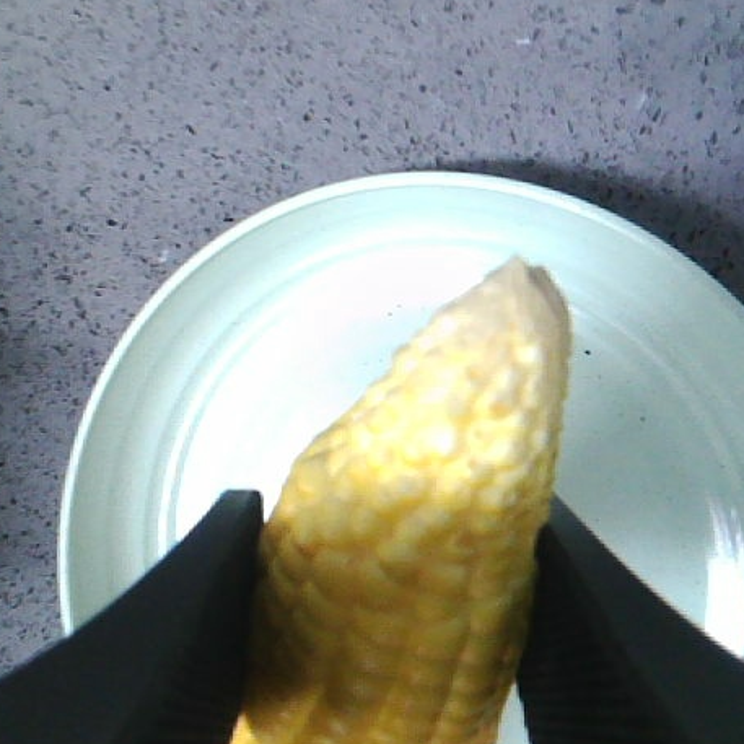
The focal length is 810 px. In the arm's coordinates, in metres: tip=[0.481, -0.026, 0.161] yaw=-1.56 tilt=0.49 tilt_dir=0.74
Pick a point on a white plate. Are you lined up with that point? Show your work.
White plate: at (705, 468)
Where the gripper would land: (394, 549)
Gap right in the image ≈ 0.047 m
Gap up in the image ≈ 0.003 m
Image right, in the arm's axes = (cos(yaw), sin(yaw)) = (cos(-1.56), sin(-1.56)) = (0.011, -1.000)
Image up, in the arm's axes = (-sin(yaw), cos(yaw)) = (1.000, 0.011)
Move = gap right * image right + gap up * image up = 0.047 * (0.011, -1.000) + 0.003 * (1.000, 0.011) = (0.004, -0.047) m
Goal = tip + move = (0.481, -0.026) + (0.004, -0.047) = (0.485, -0.073) m
Length of the move = sqrt(0.004^2 + (-0.047)^2) = 0.047 m
Lined up (within 0.02 m)? 0.047 >= 0.02, so no
